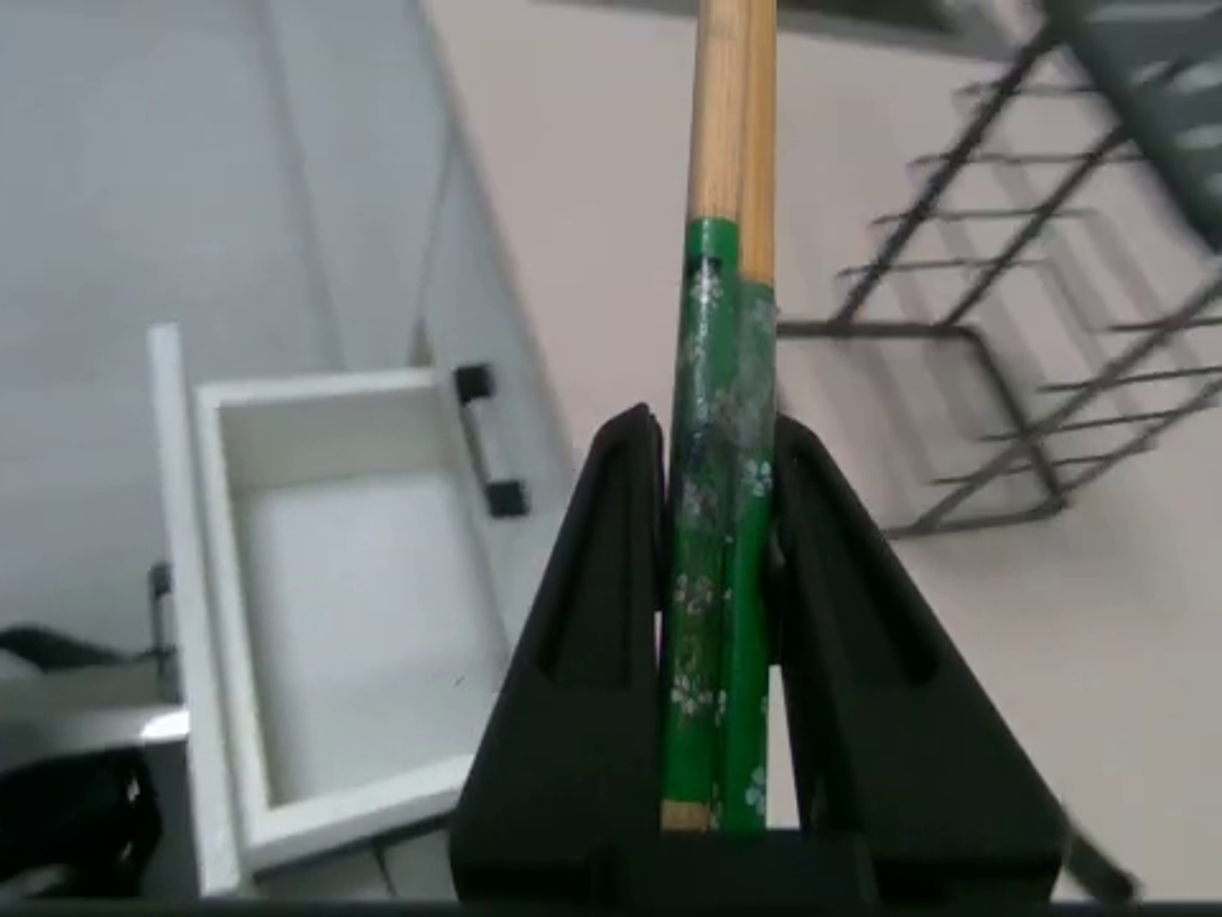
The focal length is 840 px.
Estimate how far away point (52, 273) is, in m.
1.082
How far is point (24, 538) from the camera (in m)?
1.030
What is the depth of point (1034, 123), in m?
0.519
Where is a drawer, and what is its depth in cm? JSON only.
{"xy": [329, 497], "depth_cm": 67.9}
